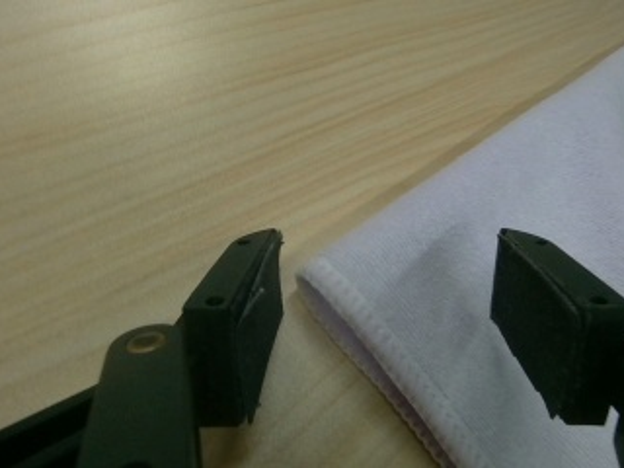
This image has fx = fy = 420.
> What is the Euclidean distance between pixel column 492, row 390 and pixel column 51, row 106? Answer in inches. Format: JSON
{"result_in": 5.7}
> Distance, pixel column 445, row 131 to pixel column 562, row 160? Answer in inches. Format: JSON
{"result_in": 1.9}
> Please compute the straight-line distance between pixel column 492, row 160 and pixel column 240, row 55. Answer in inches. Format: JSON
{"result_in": 3.9}
